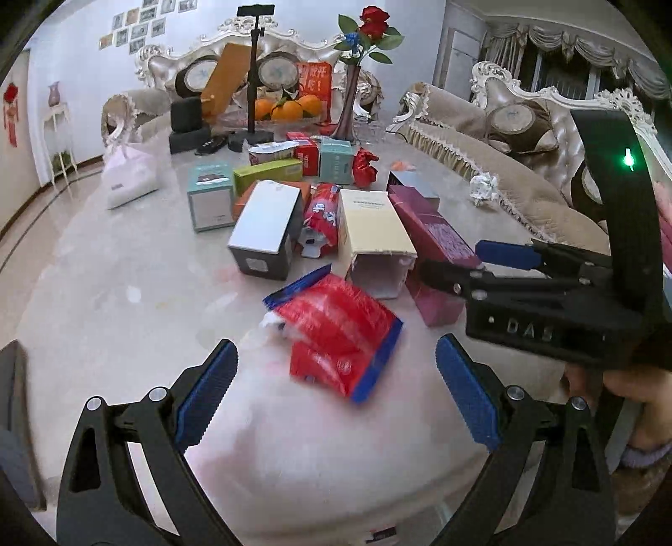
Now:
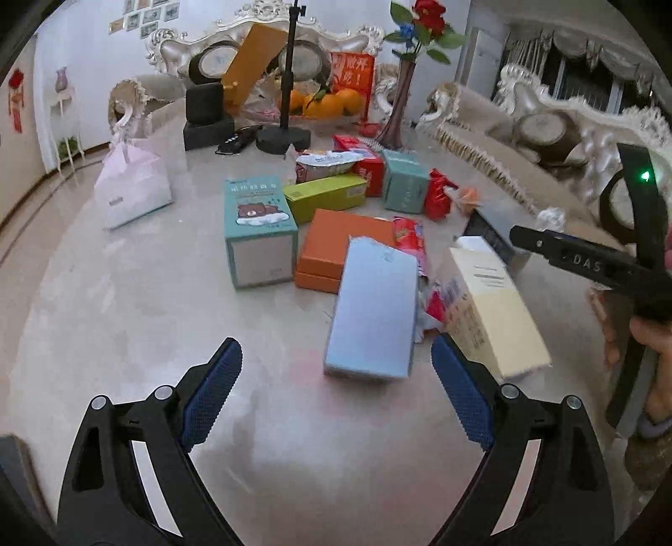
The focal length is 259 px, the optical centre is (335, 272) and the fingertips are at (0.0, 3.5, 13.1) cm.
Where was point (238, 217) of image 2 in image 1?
[197, 181]
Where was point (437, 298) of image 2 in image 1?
[332, 227]
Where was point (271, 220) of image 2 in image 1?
[217, 181]
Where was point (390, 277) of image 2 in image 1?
[278, 200]
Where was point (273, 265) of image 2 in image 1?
[219, 212]
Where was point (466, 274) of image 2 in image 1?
[346, 200]
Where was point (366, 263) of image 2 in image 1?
[264, 194]
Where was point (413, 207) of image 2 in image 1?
[342, 179]
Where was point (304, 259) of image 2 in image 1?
[237, 206]
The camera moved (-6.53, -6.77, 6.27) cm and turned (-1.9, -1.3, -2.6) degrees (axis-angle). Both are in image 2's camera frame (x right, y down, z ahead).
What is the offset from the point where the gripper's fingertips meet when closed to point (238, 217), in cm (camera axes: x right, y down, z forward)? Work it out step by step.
Match in image 1: (197, 181)
Lens distortion: too large to triangulate
Depth by eye ~ 15.8 cm
Right of the camera ~ -6.3 cm
Down from the camera ~ -3.6 cm
Offset = (right, down, depth) - fingertips = (-6.3, -3.6, 15.8) - (0.0, 3.5, 13.1) = (-6.3, -7.1, 2.7) cm
Would the fingertips close on that exact spot? no
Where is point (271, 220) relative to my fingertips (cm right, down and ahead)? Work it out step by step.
Match in image 1: (217, 181)
Lens distortion: too large to triangulate
Depth by eye ~ 16.1 cm
Right of the camera ~ -4.1 cm
Down from the camera ~ -3.4 cm
Offset = (right, down, depth) - fingertips = (-4.1, -3.4, 16.1) - (0.0, 3.5, 13.1) = (-4.1, -6.9, 3.0) cm
Would the fingertips close on that exact spot? no
